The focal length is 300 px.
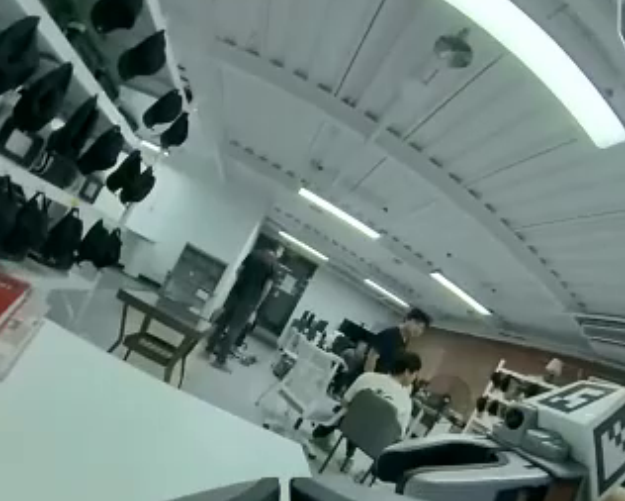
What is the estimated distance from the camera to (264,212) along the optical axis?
421.5 centimetres

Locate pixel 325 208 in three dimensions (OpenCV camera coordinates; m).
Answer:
(0.164, -0.529, 3.893)

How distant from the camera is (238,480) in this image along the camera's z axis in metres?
0.341

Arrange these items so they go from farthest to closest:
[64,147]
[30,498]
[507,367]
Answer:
[507,367], [64,147], [30,498]

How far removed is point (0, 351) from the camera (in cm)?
24.8

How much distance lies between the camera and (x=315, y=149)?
362.9 centimetres

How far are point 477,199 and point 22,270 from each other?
11.561 ft

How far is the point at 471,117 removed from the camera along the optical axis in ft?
6.998

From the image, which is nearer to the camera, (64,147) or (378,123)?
(64,147)

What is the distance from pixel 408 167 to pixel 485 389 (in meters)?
3.534

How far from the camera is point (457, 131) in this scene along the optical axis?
2.333 meters

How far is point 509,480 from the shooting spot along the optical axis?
5.14 inches

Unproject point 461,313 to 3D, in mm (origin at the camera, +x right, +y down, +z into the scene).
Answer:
(2384, 907, 4478)

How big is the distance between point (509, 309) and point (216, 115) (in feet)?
16.160

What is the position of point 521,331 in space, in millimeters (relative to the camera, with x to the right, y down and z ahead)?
(3284, 1084, 4116)

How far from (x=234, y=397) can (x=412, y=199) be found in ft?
9.684

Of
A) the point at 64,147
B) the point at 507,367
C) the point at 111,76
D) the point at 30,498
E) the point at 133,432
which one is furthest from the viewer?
the point at 507,367

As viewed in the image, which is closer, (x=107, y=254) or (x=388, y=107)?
(x=107, y=254)

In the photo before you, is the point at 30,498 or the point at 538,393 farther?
the point at 538,393

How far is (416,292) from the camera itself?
4.451 meters

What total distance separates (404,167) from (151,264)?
3.417 metres

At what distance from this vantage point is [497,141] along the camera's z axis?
85.42 inches

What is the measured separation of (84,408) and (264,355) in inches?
159.48
